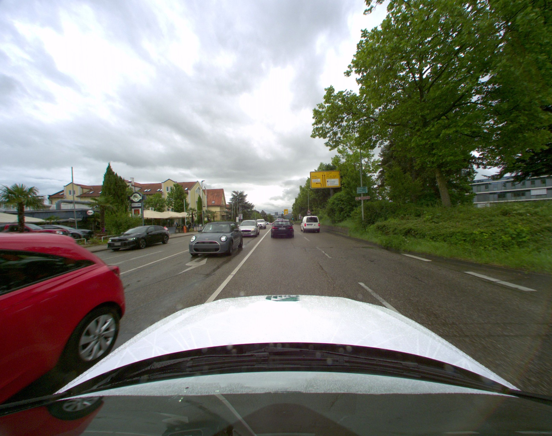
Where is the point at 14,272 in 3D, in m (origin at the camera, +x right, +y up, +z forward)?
(-2.37, -0.49, 1.84)

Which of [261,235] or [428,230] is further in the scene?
[261,235]

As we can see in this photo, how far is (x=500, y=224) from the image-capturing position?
22.1 ft

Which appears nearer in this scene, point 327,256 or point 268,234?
point 327,256

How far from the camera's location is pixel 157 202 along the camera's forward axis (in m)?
50.9

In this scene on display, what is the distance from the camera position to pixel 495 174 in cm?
1928

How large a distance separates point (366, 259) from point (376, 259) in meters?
0.36

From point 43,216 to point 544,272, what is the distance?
117ft

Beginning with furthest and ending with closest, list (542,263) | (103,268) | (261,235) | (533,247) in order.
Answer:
(261,235) > (533,247) > (542,263) > (103,268)

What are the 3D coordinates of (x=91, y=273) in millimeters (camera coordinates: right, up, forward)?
(-1969, -580, 2153)

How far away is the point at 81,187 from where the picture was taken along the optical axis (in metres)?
59.2

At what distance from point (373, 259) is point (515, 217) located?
4715mm

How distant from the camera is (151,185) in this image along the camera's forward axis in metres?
63.0

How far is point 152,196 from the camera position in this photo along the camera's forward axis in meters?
53.7

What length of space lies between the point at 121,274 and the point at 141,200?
2364 cm

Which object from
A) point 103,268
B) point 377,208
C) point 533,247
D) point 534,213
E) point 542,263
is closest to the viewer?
point 103,268

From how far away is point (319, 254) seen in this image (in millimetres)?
8419

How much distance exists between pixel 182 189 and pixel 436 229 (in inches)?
2131

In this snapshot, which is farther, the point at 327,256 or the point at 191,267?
the point at 327,256

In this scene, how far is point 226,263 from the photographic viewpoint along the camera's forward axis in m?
6.98

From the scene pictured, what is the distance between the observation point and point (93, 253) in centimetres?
233

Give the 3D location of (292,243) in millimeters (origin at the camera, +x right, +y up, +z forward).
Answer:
(725, -1542, 12318)

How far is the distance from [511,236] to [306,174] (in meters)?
19.9
